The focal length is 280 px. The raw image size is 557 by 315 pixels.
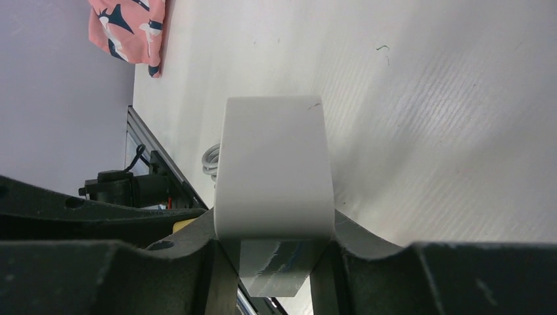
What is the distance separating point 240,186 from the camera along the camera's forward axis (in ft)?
0.252

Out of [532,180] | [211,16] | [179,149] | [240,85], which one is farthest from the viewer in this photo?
[179,149]

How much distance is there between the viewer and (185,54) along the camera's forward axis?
18.79 inches

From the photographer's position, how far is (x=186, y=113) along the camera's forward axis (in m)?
0.492

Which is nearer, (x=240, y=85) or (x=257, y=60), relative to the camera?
(x=257, y=60)

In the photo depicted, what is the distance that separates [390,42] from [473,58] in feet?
0.195

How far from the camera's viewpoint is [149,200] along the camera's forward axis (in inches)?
20.76

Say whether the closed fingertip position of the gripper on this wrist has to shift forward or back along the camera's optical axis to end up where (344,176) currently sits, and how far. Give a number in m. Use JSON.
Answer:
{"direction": "forward", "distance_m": 0.111}

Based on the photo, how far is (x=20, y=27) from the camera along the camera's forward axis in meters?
0.552

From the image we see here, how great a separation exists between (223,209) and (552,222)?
7.51 inches

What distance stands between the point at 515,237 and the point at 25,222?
0.916 feet

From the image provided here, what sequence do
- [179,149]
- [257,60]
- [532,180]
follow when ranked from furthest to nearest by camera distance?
[179,149] > [257,60] > [532,180]

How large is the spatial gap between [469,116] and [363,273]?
0.597 ft

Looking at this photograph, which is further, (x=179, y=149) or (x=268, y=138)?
(x=179, y=149)

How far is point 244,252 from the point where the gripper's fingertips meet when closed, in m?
0.067

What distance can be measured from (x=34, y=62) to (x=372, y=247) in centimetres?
77.6

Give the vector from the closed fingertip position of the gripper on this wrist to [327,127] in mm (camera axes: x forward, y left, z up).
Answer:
(121, -50, 46)

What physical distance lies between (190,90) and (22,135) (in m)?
0.468

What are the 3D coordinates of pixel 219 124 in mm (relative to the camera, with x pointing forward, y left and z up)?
(416, 85, 50)

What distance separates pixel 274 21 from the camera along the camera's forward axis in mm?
311

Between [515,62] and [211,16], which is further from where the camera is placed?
[211,16]

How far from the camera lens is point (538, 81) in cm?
15.8

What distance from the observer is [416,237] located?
0.217m

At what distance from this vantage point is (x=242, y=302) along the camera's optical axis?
1.343ft

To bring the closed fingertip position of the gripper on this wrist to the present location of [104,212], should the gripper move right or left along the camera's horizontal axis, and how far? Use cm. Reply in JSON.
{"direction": "left", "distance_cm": 10.2}

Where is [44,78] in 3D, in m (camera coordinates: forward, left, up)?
(0.613, 0.507, 0.175)

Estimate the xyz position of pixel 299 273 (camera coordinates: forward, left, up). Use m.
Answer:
(0.110, -0.009, -0.045)
